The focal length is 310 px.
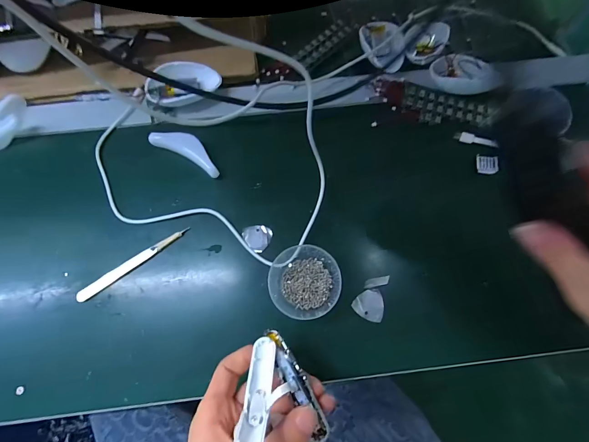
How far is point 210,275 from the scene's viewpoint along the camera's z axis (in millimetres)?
326

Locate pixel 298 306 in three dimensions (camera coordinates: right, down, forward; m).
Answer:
(0.004, 0.083, 0.298)

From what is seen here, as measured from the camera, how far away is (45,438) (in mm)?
773

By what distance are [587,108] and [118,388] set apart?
61.5cm

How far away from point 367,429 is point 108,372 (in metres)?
0.32

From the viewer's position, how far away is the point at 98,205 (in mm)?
339

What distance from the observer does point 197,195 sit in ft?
1.12

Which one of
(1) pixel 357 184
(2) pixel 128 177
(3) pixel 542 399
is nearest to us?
(2) pixel 128 177

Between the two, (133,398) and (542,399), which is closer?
(133,398)

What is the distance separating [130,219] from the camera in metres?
0.34

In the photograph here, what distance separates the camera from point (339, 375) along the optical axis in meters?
0.31

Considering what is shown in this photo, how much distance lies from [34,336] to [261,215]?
25.5cm

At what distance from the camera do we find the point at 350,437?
408 millimetres

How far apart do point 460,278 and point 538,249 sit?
131 mm

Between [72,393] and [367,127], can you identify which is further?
[367,127]

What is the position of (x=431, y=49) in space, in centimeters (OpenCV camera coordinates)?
(16.5, -20.7, 37.4)

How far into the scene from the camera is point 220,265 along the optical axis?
0.33 metres

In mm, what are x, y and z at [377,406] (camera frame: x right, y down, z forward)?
(114, 254, 426)

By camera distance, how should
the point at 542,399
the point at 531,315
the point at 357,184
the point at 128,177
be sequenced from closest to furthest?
the point at 531,315
the point at 128,177
the point at 357,184
the point at 542,399

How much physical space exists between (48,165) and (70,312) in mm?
168

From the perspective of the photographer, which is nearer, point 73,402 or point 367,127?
point 73,402

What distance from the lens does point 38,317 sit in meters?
0.31

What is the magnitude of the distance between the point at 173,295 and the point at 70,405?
0.13 m
